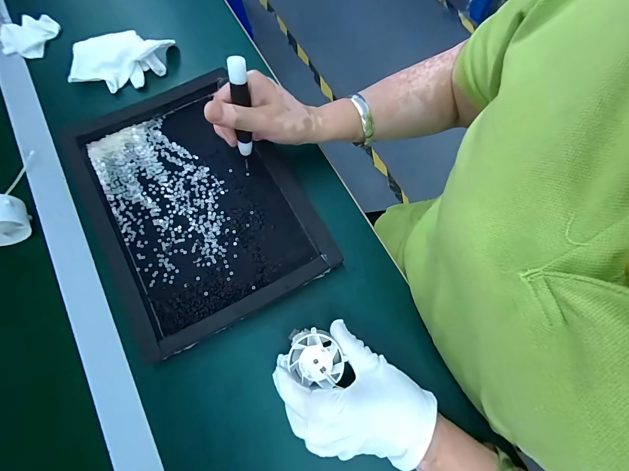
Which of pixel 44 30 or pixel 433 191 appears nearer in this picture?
pixel 44 30

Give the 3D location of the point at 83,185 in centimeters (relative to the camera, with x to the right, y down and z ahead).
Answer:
(-27.0, -5.9, 34.7)

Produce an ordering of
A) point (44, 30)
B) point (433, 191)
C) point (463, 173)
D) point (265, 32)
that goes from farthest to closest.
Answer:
point (265, 32) > point (433, 191) > point (44, 30) > point (463, 173)

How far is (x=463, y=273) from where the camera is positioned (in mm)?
214

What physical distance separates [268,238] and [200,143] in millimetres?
155

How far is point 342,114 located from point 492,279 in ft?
0.76

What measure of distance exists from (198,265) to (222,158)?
0.443 ft

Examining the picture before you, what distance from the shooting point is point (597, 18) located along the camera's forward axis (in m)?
0.16

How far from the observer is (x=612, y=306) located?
0.13m

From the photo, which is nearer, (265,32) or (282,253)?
(282,253)

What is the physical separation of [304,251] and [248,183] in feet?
0.35

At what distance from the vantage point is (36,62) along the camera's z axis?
42.0 cm

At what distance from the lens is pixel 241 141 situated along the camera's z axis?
1.033 feet

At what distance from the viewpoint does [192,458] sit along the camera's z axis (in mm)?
286

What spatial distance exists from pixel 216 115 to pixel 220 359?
24.3 cm

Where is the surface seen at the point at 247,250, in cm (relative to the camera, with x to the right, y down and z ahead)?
(-7.4, 1.6, 32.8)

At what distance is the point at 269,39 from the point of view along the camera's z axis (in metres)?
1.48

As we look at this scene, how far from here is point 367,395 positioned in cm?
24.1

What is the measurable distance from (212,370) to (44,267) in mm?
249

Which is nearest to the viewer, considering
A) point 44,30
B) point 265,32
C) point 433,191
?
point 44,30

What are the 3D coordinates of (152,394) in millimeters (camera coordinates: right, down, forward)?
(-158, 154, 288)

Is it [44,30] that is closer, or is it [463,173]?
[463,173]

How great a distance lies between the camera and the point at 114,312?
324 mm
